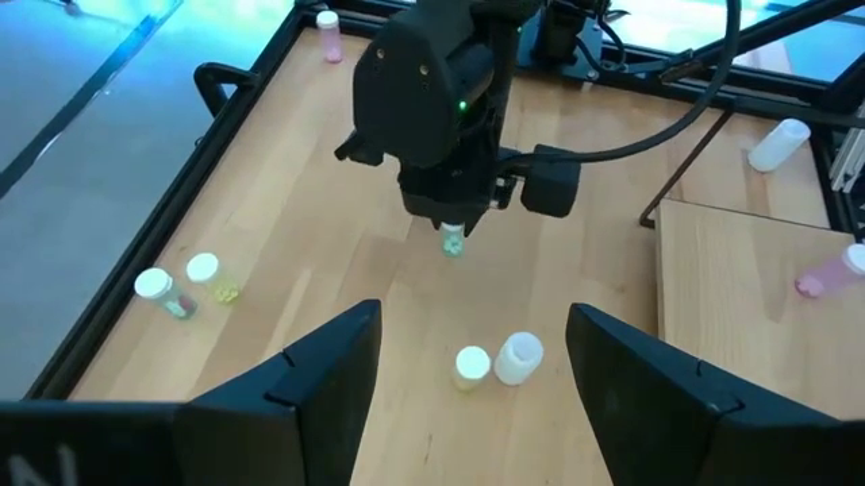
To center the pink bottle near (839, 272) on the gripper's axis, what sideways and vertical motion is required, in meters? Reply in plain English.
The in-plane displacement from the gripper axis to the pink bottle near (839, 272) amounts to 0.339 m right and 0.093 m down.
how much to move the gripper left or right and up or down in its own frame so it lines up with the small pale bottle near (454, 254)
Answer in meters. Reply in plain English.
The in-plane displacement from the gripper axis to the small pale bottle near (454, 254) amounts to 0.008 m right and 0.107 m down.
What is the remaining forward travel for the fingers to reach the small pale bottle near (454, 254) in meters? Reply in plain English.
For the fingertips to be even with the small pale bottle near (454, 254), the arm must advance 0.329 m.
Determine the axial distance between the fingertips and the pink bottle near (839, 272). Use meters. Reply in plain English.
The axial distance from the jaws to the pink bottle near (839, 272) is 0.250 m.
